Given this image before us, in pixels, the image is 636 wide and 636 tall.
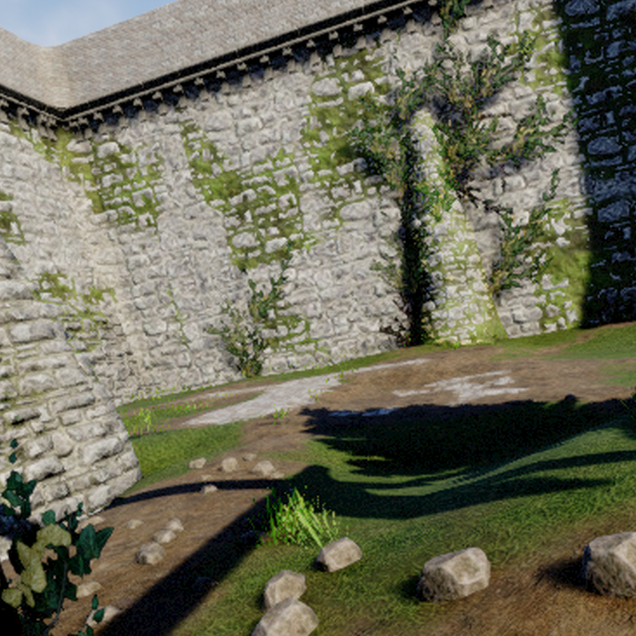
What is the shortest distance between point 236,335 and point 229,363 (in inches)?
55.5

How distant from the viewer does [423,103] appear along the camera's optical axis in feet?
75.8

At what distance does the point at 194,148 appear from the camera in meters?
26.1

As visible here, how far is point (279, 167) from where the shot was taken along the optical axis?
25.0 meters

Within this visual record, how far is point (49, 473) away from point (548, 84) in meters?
21.3

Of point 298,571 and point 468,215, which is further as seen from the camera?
point 468,215

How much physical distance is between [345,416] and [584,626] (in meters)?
10.8

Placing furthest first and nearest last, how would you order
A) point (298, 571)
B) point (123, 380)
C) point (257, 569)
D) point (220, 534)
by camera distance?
point (123, 380) → point (220, 534) → point (257, 569) → point (298, 571)

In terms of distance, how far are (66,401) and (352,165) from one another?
17.0 metres

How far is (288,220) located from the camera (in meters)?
25.0

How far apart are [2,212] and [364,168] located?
14.0 meters

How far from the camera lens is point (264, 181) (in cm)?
2521

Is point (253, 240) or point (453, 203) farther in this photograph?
point (253, 240)

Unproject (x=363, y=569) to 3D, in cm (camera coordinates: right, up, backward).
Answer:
(28, -159, -331)

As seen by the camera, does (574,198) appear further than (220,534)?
Yes

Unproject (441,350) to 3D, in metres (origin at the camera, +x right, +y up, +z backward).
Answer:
(4.61, -1.29, -20.28)

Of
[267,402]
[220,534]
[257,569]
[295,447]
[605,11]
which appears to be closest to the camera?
[257,569]

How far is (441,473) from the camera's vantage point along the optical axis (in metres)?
7.82

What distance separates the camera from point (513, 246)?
21856 millimetres

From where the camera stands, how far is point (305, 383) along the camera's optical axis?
1929cm

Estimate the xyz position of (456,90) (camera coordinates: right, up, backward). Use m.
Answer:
(5.54, 8.72, -22.70)

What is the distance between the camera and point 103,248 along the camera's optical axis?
90.3 ft

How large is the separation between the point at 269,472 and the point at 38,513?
395 centimetres
